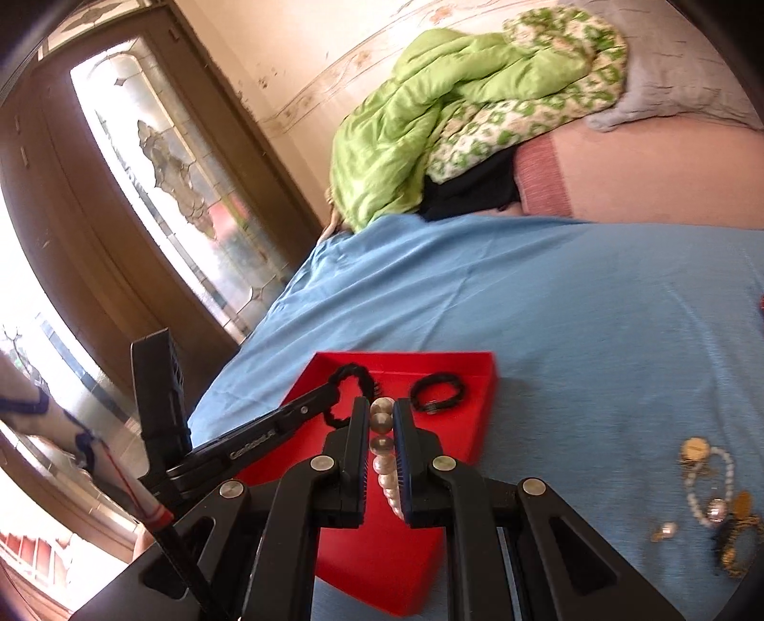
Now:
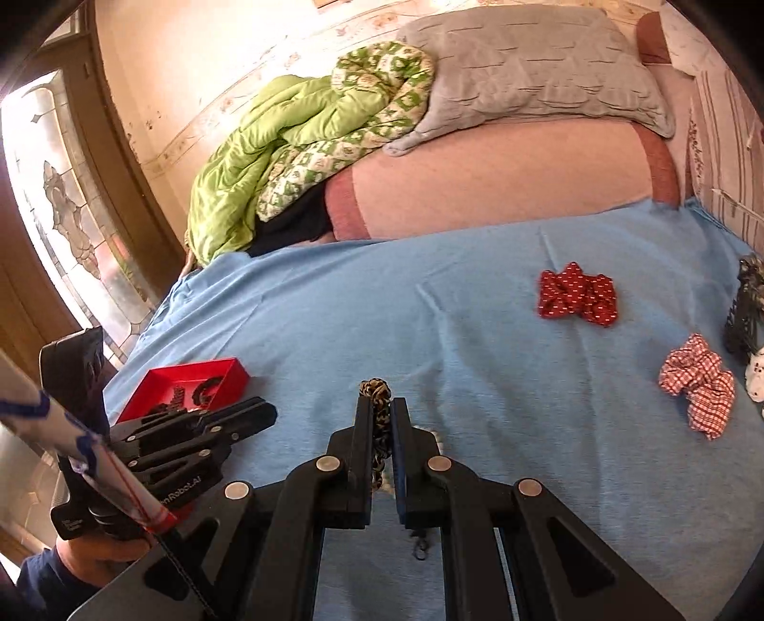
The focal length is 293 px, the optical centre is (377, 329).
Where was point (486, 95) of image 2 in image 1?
[679, 86]
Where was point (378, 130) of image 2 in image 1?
[580, 100]
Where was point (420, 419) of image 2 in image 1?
[715, 439]
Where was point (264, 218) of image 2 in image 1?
[439, 178]
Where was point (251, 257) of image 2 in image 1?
[426, 221]
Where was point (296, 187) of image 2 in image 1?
[486, 147]
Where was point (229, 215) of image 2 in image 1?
[397, 171]
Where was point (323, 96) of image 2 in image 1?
[504, 53]
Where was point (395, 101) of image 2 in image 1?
[595, 72]
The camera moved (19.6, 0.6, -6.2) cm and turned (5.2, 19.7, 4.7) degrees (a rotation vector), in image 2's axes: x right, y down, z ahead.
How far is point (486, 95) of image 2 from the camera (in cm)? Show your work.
In image 1: (679, 86)
Lens distortion: too large to triangulate
Depth by eye: about 38.0 cm
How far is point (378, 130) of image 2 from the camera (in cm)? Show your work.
In image 1: (580, 100)
Lens distortion: too large to triangulate
Depth by eye: about 49.2 cm
